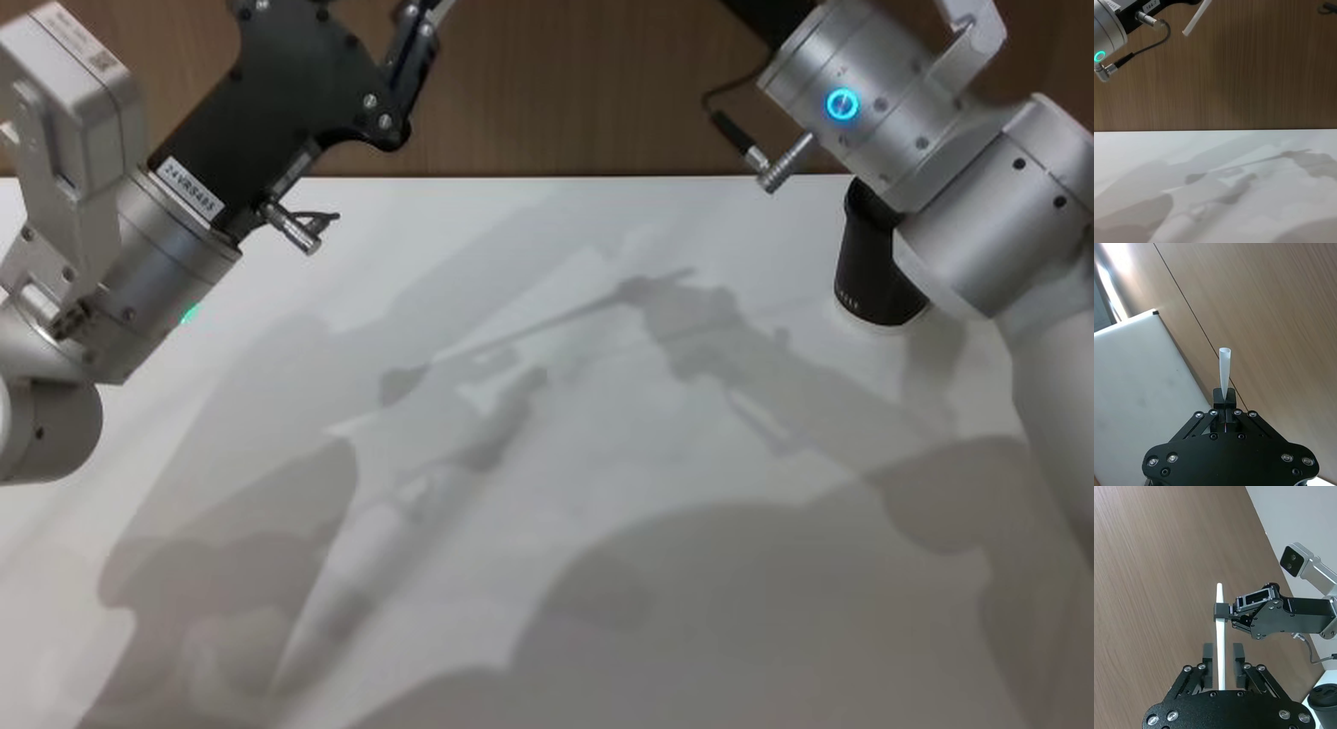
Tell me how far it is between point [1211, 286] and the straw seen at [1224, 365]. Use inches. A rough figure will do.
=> ~14 in
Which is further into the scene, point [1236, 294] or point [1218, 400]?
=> Point [1236, 294]
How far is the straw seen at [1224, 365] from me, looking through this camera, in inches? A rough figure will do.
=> ~6 in
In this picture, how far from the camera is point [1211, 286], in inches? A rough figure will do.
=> ~18 in
